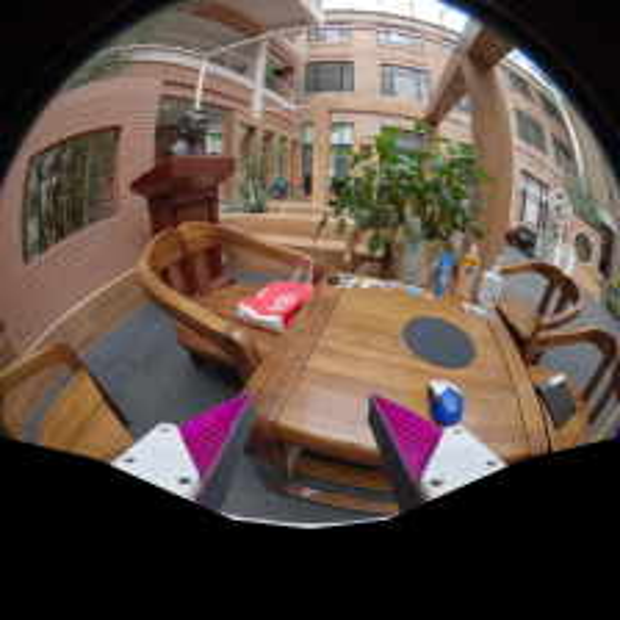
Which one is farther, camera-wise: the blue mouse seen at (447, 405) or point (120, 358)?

point (120, 358)

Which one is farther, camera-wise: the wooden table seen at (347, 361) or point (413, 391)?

the wooden table seen at (347, 361)

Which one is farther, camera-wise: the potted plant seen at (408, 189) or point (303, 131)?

point (303, 131)

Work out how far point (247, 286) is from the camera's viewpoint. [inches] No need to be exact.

47 in

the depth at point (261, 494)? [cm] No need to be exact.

67 cm

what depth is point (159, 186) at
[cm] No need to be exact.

112 cm

